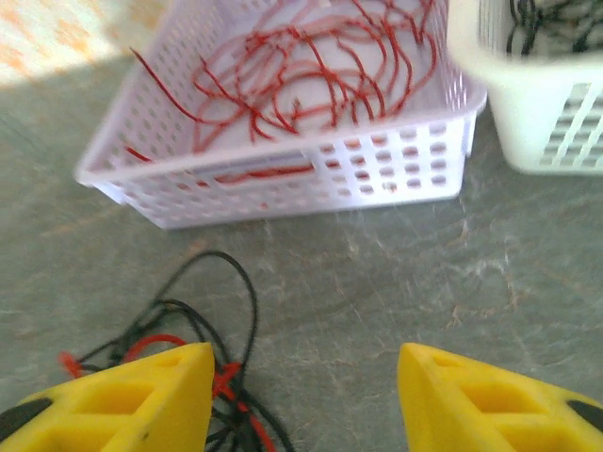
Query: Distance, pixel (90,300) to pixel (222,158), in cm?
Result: 18.1
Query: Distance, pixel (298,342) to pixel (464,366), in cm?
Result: 15.6
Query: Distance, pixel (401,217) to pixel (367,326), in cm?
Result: 7.8
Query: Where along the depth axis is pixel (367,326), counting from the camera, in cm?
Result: 21.4
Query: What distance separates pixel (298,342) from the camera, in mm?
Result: 222
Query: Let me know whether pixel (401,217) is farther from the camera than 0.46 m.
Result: no
